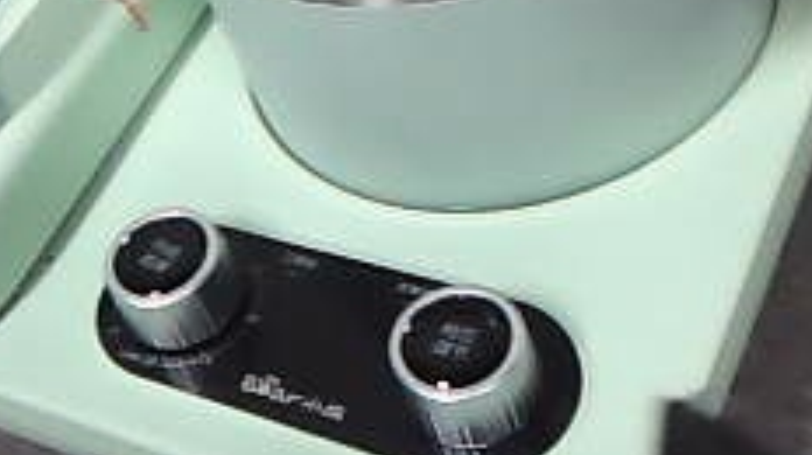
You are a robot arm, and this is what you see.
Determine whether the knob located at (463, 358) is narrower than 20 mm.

No

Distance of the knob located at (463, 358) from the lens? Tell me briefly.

Along the camera's viewing axis, the knob located at (463, 358) is 366 mm out.

